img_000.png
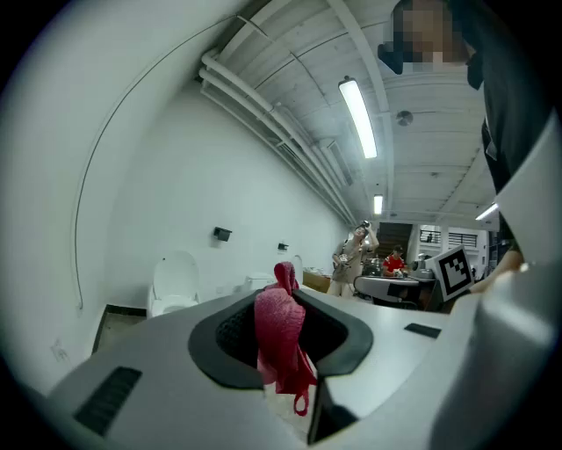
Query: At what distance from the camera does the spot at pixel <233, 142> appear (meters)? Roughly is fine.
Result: Around 1.5 meters.
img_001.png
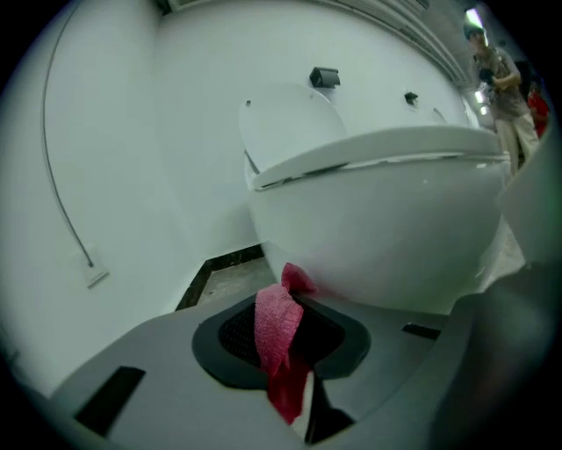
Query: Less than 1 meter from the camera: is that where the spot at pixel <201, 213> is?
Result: Yes.
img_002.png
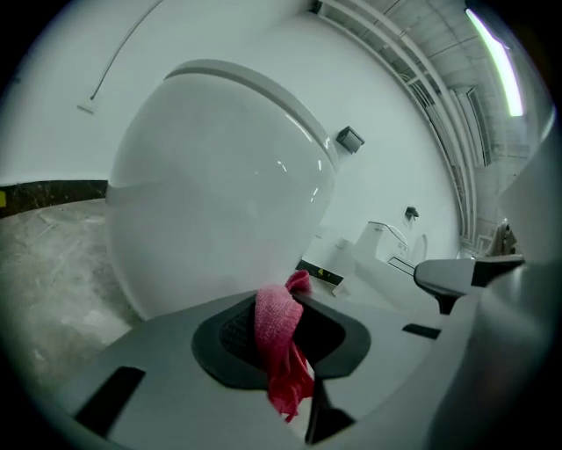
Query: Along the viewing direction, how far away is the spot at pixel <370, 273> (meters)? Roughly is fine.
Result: Around 0.7 meters.
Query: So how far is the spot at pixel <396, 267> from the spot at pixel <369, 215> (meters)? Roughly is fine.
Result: Around 0.6 meters.
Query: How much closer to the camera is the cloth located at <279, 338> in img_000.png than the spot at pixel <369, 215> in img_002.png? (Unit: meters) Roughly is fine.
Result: 1.0 meters.
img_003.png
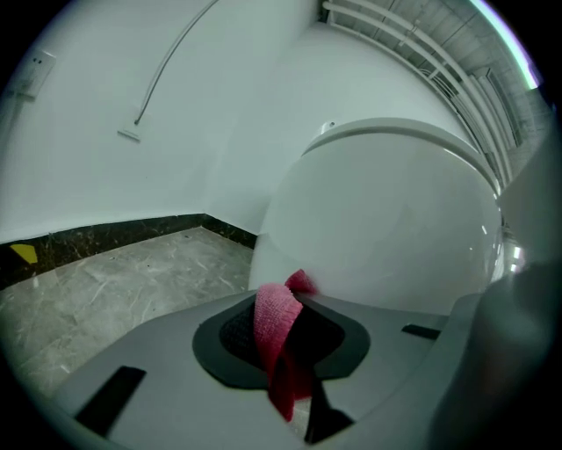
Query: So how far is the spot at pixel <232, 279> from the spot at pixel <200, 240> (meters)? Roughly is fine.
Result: Around 0.3 meters.
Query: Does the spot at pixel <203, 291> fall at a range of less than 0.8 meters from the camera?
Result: Yes.
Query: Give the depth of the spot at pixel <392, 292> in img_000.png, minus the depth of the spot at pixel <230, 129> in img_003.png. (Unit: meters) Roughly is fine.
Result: -0.6 meters.
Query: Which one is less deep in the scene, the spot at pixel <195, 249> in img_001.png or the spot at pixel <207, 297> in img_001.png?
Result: The spot at pixel <207, 297> in img_001.png.
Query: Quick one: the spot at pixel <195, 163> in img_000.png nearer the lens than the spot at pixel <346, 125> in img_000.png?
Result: Yes.
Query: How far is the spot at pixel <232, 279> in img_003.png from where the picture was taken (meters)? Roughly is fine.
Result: Around 0.5 meters.
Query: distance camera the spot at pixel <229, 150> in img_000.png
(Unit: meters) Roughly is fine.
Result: Around 1.5 meters.
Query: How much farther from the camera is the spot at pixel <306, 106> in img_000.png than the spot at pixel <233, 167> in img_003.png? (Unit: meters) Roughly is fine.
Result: 0.6 meters.
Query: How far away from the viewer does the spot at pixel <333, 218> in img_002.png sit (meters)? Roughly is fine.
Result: Around 1.0 meters.
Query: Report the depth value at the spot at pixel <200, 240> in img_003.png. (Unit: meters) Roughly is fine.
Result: Around 0.6 meters.
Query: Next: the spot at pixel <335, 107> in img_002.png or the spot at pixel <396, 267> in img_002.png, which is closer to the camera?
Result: The spot at pixel <396, 267> in img_002.png.
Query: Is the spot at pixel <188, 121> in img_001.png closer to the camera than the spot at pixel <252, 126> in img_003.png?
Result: Yes.
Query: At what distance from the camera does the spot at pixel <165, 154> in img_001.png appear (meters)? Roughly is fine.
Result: Around 0.6 meters.
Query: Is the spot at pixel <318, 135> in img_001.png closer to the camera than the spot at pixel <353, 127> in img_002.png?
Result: Yes.
